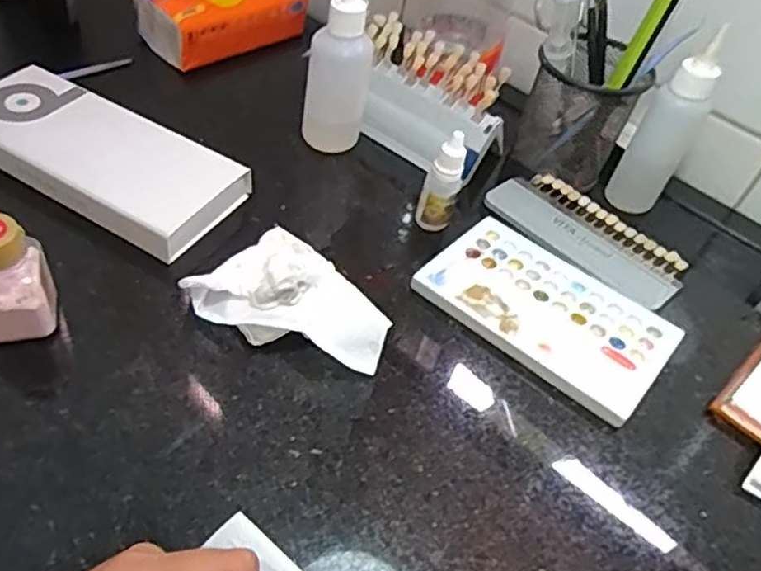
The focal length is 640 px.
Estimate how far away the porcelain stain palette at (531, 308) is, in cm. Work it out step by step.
Endpoints: (446, 248), (652, 385)
Real size ≈ 16.4 cm
Apparent size = √((652 - 446)² + (385 - 248)²) = 247 px
Depth = focal length · real size / apparent size = 640 · 16.4 / 247 = 42.5 cm
